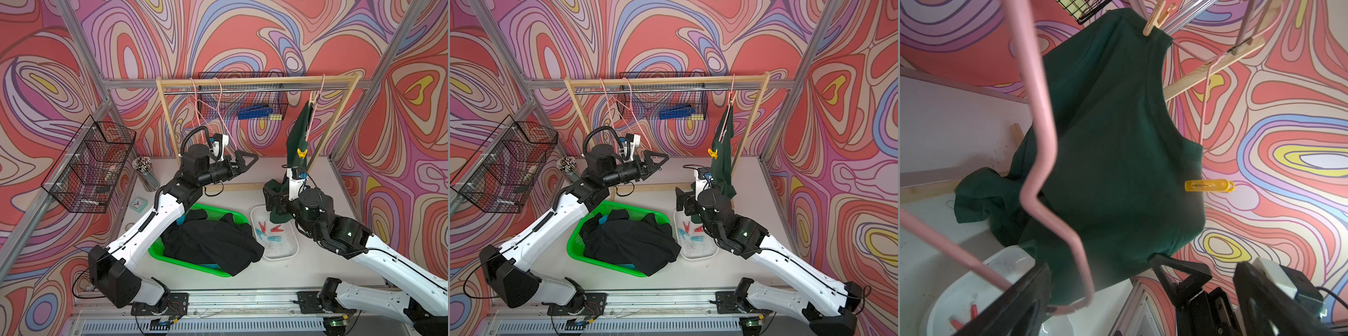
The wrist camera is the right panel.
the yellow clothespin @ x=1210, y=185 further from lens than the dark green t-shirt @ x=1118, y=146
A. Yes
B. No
B
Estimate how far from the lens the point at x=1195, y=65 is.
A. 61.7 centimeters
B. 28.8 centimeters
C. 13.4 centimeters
A
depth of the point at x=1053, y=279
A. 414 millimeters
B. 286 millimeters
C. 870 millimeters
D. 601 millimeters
B
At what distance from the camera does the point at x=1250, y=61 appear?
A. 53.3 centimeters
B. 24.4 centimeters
A
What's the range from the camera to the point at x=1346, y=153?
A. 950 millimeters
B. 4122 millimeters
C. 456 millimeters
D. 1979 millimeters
C
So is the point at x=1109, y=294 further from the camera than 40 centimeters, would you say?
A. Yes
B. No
A
